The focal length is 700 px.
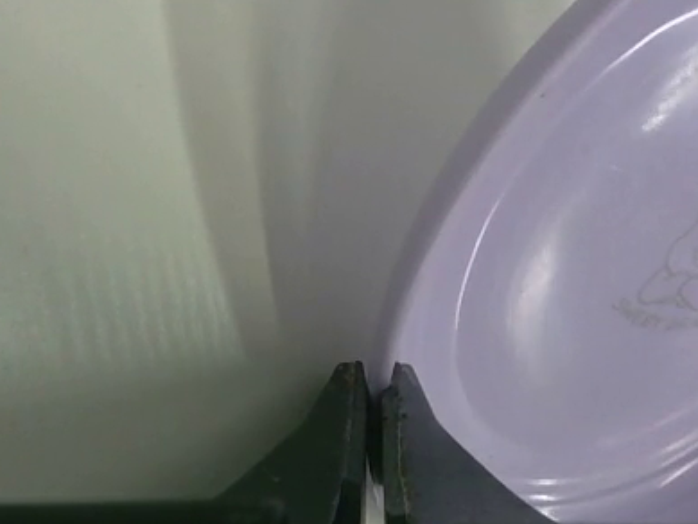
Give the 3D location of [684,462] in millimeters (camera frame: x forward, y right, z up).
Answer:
(217, 107, -64)

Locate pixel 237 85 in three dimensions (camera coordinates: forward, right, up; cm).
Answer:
(11.7, -1.8, 2.9)

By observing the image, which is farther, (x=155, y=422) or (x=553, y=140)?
(x=553, y=140)

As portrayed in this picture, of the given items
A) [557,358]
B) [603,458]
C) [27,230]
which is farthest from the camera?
[603,458]

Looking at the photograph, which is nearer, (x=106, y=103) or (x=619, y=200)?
(x=106, y=103)

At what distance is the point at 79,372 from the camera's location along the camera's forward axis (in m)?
0.095

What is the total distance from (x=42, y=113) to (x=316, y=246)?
2.26 inches

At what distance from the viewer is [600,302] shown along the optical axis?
17.2 cm

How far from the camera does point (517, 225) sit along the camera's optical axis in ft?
0.492

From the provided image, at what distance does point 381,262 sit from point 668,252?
0.075 meters

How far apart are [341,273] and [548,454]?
3.62 inches

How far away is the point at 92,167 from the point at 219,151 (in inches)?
0.94

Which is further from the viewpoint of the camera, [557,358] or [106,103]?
[557,358]

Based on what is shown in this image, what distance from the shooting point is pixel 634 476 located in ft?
0.695

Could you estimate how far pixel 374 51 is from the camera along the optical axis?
0.151m

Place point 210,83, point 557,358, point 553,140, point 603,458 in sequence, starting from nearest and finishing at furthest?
point 210,83 → point 553,140 → point 557,358 → point 603,458

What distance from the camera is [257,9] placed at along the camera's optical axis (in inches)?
4.77

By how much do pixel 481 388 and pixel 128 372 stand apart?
9.3cm

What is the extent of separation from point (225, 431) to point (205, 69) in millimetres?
59

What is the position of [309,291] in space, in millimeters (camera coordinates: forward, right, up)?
(133, -7, -6)

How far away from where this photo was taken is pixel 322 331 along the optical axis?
0.136m

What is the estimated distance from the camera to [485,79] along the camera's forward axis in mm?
197

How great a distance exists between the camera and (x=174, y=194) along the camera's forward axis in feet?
0.349
